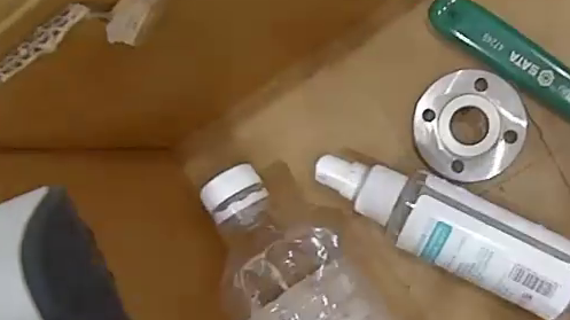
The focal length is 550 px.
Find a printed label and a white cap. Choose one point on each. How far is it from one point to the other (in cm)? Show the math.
Printed label: at (485, 243), depth ≈ 25.0 cm
White cap: at (232, 189), depth ≈ 26.8 cm
Difference in the image plane ≈ 12.2 cm
Depth difference = 26.8 − 25.0 = 1.8 cm
Distance = √(difference in the image plane² + depth difference²) = √(12.2² + 1.8²) = 12.3 cm
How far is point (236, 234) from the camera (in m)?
0.267
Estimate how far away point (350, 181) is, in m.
0.266
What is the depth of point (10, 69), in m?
0.160
